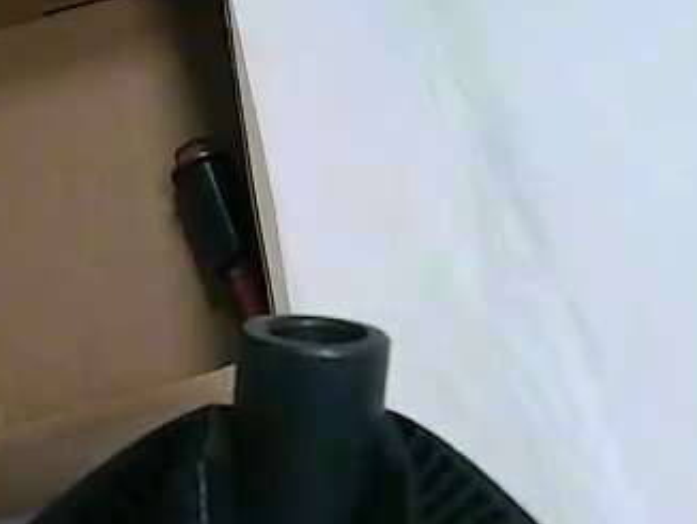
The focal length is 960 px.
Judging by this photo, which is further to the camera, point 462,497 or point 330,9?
point 330,9

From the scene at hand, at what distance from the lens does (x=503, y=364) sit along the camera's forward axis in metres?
0.272

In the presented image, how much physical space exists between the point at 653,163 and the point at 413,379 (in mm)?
96

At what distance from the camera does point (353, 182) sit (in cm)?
30.2

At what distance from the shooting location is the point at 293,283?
29.2 centimetres

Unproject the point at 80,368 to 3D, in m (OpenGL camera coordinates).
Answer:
(-0.081, -0.032, -0.290)

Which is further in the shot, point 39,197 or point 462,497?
point 39,197

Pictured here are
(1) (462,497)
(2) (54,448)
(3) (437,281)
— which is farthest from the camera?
(3) (437,281)

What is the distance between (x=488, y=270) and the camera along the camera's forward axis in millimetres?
283

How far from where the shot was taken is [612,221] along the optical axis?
0.283m

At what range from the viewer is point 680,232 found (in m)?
0.278

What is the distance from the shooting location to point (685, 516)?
0.249m

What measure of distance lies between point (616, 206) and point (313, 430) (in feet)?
0.599

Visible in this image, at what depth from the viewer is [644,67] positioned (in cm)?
30.0

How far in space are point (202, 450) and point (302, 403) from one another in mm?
15

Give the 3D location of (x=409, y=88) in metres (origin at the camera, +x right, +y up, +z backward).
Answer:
(0.019, 0.055, -0.311)

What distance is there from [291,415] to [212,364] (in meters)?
0.160

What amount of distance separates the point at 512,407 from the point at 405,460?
145 millimetres

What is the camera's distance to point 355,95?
0.314m

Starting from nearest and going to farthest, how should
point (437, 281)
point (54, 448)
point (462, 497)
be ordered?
point (462, 497) → point (54, 448) → point (437, 281)

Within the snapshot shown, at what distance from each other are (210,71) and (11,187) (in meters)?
0.076

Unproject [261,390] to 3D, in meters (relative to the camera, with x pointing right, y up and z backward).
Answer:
(-0.012, -0.017, -0.128)
